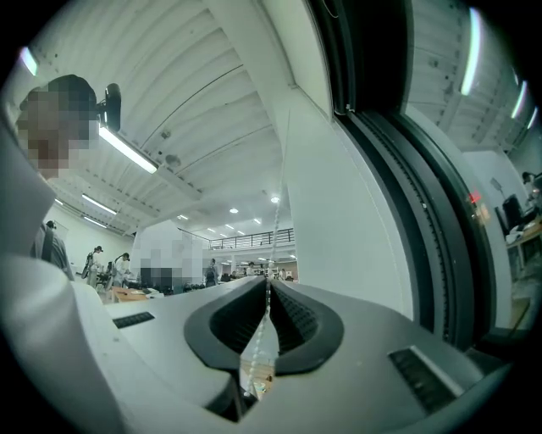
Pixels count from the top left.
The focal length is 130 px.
1. How far does point (x=223, y=119) lie from the point of view of this shot? Roughly is fine.
About 114 cm
2. Estimate the real-world distance between point (x=218, y=251) and point (x=223, y=119). Roughly is fine.
About 424 cm
3. Check the photo: how much farther is point (x=218, y=251) than point (x=356, y=185)? Roughly is fine.
About 413 cm
